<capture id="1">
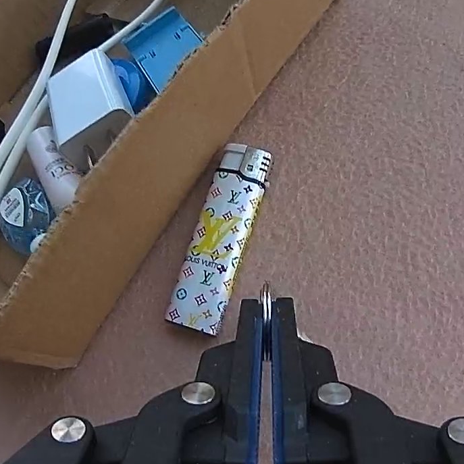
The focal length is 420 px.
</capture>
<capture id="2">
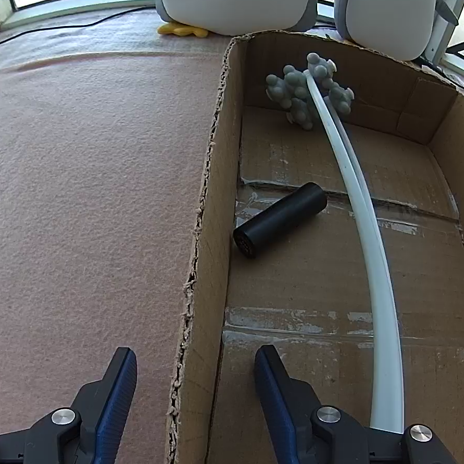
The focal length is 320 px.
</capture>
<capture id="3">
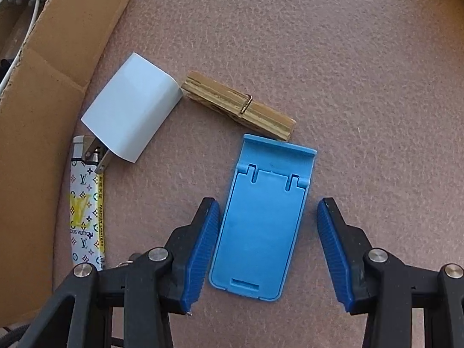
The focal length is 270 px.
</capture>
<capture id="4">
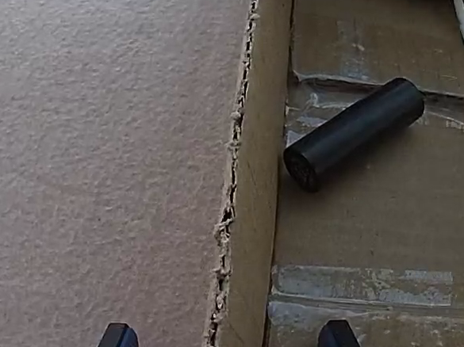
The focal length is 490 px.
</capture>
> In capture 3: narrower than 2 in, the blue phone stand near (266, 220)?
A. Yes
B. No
A. Yes
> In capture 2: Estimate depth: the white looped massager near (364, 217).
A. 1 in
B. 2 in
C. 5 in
C. 5 in
